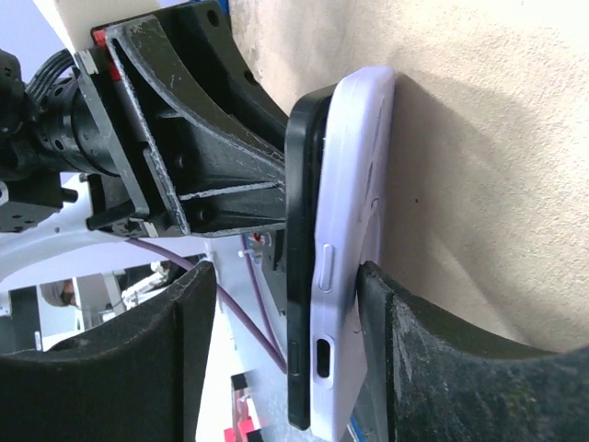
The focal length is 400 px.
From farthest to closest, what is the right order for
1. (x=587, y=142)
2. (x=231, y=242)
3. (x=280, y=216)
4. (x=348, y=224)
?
1. (x=231, y=242)
2. (x=280, y=216)
3. (x=348, y=224)
4. (x=587, y=142)

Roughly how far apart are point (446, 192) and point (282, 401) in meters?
0.441

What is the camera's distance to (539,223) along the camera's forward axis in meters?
0.114

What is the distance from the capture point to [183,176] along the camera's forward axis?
19.2cm

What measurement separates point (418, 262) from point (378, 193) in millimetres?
41

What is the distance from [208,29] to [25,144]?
13.0 cm

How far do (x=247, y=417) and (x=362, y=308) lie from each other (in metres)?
0.755

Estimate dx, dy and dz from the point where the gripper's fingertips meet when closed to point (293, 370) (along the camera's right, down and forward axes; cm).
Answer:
(0.2, 4.0, 0.3)

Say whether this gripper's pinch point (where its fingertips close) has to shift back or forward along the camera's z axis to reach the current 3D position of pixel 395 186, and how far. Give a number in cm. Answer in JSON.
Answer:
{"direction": "forward", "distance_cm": 3.2}

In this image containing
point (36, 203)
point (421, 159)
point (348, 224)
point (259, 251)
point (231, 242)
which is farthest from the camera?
point (231, 242)

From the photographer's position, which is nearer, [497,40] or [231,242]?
[497,40]

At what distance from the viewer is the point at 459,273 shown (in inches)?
5.92

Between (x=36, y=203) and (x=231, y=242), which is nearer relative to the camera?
(x=36, y=203)

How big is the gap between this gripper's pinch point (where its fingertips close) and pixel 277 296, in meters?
0.257

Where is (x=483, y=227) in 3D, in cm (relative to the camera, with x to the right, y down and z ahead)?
(6.4, 0.2, 13.5)

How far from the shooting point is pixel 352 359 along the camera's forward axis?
155mm

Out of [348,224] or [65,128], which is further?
[65,128]

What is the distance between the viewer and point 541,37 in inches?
4.11

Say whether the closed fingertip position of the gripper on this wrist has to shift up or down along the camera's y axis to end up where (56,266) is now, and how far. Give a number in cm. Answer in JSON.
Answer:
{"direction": "down", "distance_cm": 8.3}

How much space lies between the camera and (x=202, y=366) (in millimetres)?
121

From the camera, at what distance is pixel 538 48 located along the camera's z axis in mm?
106

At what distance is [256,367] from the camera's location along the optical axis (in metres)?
0.632

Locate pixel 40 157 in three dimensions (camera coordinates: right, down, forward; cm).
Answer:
(-15.2, -3.8, 23.6)

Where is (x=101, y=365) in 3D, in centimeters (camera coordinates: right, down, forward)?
(-2.8, 2.1, 5.8)

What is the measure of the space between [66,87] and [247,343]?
0.531 meters

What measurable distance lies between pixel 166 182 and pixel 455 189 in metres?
0.126

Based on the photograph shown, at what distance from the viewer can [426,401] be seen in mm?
73
